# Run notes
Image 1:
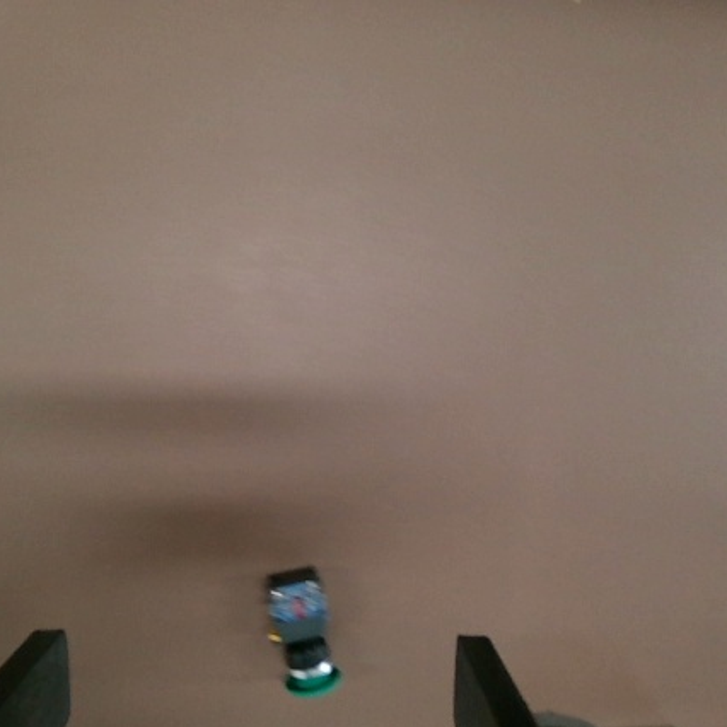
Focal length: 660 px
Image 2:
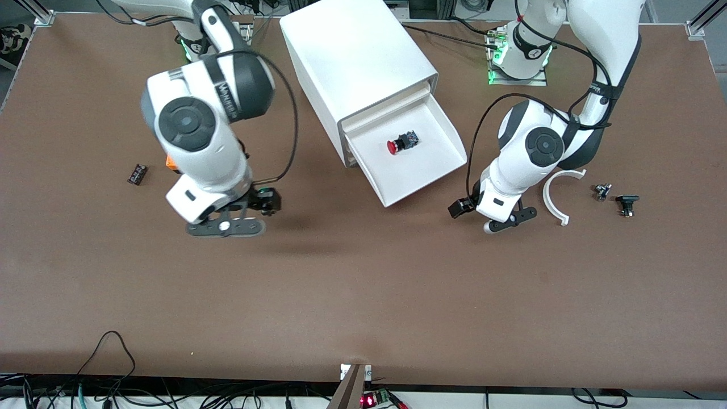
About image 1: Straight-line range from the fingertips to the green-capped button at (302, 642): 28.6cm.
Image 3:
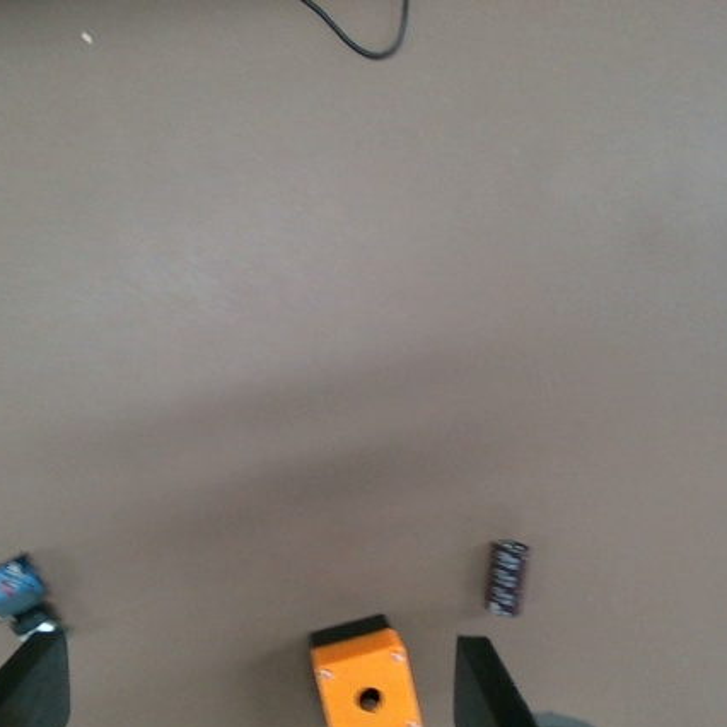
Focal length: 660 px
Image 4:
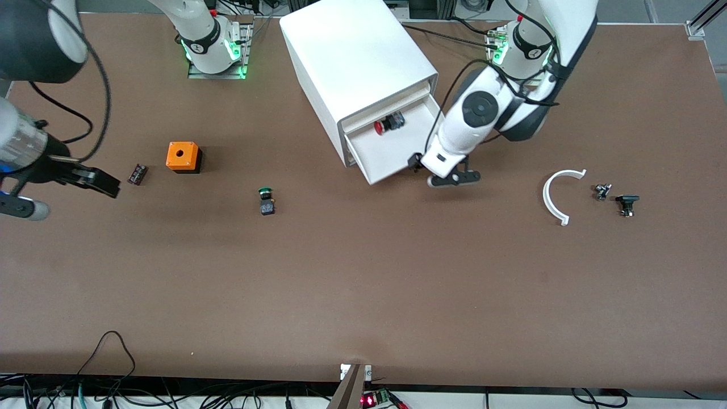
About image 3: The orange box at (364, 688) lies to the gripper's right.
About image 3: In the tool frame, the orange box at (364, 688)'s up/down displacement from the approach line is 20.5cm down.
